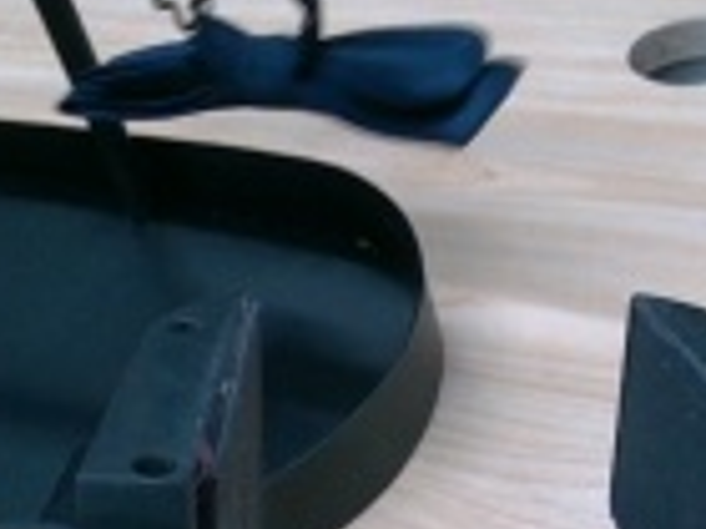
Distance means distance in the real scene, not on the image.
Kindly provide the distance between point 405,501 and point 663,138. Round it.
approximately 0.17 m
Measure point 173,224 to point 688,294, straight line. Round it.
approximately 0.18 m
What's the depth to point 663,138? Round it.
approximately 0.37 m
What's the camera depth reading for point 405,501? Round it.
approximately 0.27 m
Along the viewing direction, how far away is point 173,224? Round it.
approximately 0.39 m
